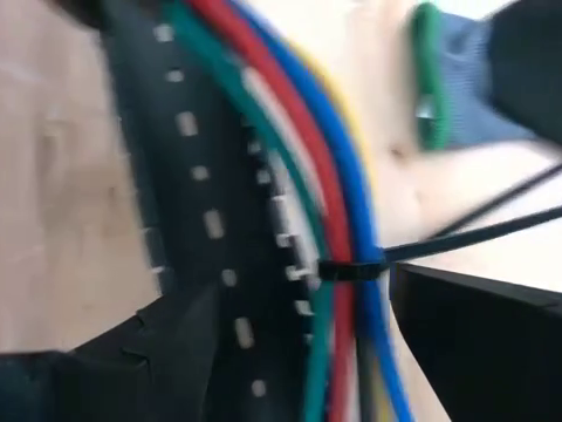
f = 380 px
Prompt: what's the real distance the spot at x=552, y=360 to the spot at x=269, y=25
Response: 7.5 inches

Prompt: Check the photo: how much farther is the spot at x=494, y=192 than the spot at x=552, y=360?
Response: 5.8 inches

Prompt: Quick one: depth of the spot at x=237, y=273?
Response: 6.2 inches

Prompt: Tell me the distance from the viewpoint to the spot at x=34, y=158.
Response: 6.5 inches

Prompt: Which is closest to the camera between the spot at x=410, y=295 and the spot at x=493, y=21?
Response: the spot at x=410, y=295

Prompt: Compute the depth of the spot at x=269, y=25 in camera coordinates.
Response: 7.8 inches

